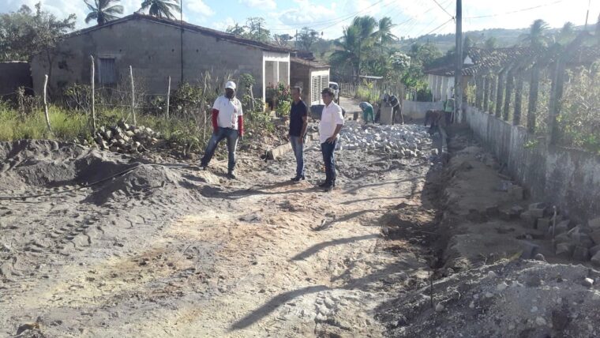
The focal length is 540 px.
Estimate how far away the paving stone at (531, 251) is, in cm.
548.4
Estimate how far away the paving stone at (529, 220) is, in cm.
706.8
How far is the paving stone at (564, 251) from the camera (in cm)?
569.5
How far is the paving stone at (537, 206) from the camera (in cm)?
733.6
